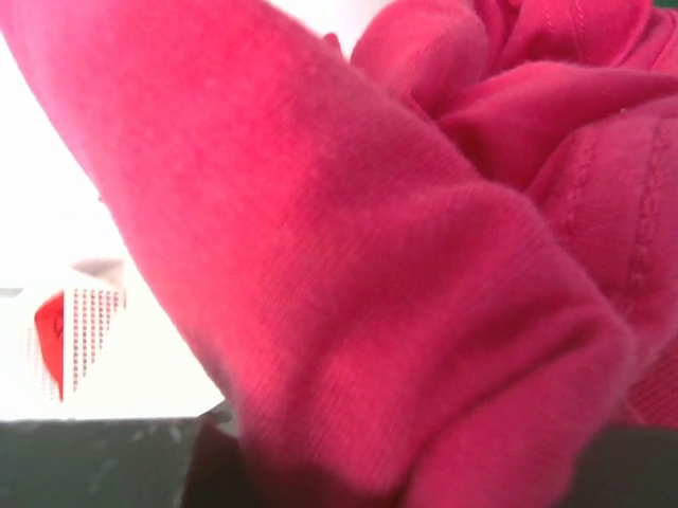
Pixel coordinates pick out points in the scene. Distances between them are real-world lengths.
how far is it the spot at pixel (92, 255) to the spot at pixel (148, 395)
260mm

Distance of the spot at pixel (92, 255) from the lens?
707mm

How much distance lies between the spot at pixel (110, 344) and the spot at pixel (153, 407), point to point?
141mm

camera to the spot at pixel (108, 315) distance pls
690mm

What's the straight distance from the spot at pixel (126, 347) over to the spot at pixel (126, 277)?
122mm

